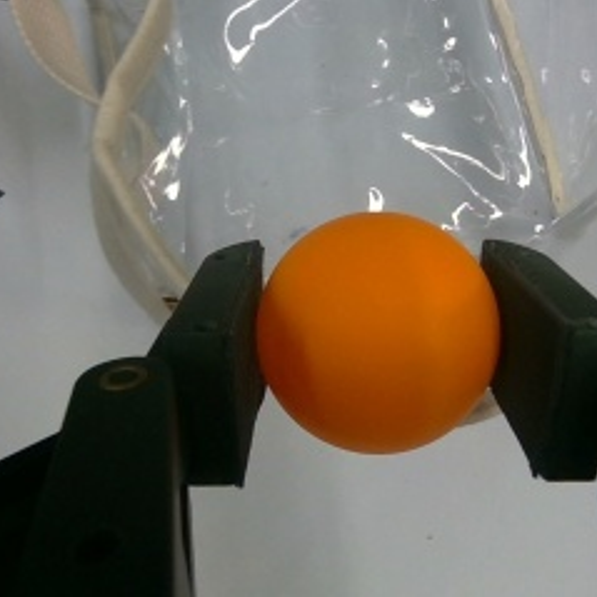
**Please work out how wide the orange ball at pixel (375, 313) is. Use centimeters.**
4.2

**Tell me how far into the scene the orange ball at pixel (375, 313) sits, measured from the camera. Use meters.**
0.088

